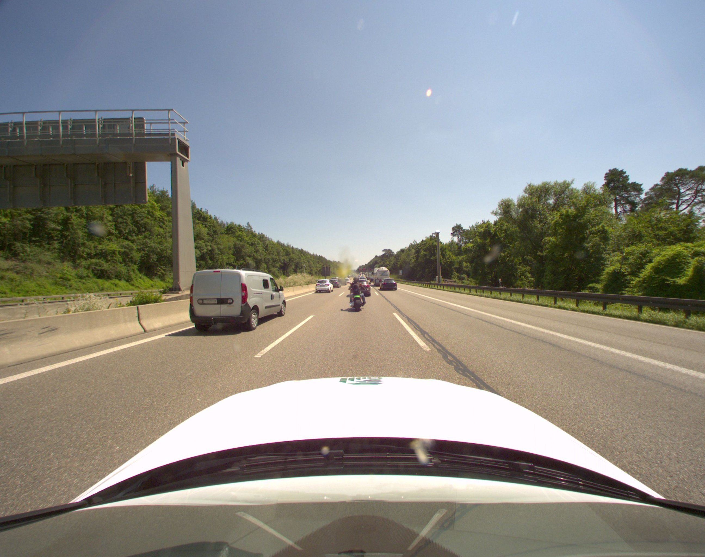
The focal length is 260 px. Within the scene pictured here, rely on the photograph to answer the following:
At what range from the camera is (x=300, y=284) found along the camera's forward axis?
30085 millimetres

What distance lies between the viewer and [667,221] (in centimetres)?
2563

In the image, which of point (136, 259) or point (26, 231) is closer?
point (26, 231)

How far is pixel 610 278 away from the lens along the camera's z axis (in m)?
18.9

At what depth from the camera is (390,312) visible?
1154 centimetres

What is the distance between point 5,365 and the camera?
189 inches

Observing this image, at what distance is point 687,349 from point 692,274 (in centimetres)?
1407

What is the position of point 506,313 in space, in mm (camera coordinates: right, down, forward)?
(6048, 1456, 10688)

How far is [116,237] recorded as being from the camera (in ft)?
120

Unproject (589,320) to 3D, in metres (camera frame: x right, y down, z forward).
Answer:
(7.71, 1.42, 8.77)

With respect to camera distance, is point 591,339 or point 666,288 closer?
point 591,339

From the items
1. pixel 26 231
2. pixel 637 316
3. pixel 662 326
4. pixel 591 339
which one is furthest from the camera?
pixel 26 231

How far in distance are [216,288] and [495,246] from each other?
41907mm

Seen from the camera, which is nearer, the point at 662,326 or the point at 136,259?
the point at 662,326

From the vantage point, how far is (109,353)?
571cm

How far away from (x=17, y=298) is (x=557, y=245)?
45435 mm

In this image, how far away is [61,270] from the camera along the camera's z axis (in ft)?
96.1

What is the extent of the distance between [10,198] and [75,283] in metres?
25.1

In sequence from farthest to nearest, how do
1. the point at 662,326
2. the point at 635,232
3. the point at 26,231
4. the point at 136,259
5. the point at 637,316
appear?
the point at 136,259
the point at 26,231
the point at 635,232
the point at 637,316
the point at 662,326

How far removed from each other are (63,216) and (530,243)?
5873 centimetres

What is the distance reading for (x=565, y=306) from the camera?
12056 millimetres

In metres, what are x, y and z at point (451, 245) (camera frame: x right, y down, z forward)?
(28.32, -9.17, 79.17)

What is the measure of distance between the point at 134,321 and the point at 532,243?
39110 millimetres
